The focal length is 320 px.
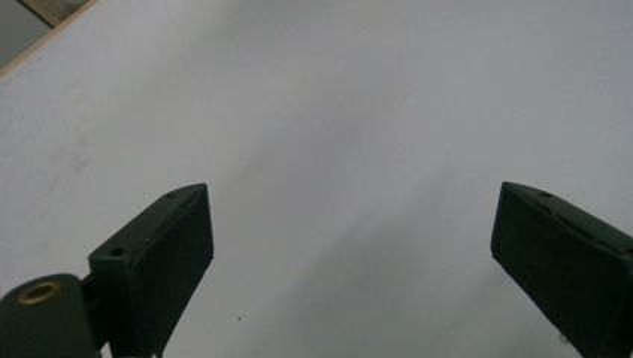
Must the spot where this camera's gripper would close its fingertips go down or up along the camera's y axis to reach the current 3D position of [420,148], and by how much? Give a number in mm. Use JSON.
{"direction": "up", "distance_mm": 21}

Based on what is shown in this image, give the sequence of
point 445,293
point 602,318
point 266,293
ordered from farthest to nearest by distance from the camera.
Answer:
1. point 266,293
2. point 445,293
3. point 602,318

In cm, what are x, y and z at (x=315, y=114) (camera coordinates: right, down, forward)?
(0.0, -3.5, 17.9)

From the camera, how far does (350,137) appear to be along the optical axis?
6.54 inches

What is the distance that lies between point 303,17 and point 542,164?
6.54 inches

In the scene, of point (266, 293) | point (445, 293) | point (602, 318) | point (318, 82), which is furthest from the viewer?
point (318, 82)

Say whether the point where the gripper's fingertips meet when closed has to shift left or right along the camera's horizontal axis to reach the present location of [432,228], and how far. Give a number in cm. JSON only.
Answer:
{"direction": "right", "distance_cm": 3.9}

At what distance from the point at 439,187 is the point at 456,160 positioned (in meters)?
0.015

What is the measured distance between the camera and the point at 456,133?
0.150 metres

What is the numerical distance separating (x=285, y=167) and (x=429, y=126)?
2.93 inches

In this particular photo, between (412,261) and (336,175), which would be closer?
(412,261)

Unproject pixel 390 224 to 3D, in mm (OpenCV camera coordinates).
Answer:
(33, 20, 142)

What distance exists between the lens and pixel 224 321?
0.145m

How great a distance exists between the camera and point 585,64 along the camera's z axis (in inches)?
5.75

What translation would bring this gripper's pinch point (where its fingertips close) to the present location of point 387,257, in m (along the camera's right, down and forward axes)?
(0.020, 0.027, 0.024)

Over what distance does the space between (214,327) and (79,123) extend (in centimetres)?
19.4

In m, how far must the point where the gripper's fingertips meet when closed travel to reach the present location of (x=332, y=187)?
0.045

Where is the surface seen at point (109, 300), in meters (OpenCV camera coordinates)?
(-0.040, 0.024, 0.062)

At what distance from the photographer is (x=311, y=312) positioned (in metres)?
0.136

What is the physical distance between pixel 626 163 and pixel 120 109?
0.939ft

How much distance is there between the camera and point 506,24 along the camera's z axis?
0.167 m

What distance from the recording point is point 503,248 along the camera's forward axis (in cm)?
9.0

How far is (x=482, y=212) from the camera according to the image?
133 millimetres

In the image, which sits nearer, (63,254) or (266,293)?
(266,293)

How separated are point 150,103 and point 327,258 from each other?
0.170 metres

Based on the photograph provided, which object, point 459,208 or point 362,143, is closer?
point 459,208

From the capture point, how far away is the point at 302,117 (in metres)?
0.181
